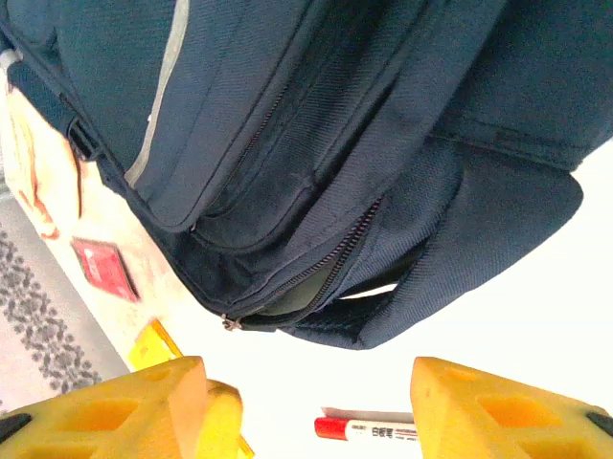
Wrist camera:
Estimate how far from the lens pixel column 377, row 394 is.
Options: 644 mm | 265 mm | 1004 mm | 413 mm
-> 265 mm
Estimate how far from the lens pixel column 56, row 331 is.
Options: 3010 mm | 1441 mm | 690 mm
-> 690 mm
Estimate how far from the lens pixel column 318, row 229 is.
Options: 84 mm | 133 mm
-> 133 mm
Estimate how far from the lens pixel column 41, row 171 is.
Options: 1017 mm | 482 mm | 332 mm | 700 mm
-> 482 mm
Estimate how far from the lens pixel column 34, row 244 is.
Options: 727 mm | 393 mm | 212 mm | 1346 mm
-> 727 mm
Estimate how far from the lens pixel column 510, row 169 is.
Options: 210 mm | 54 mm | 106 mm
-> 106 mm
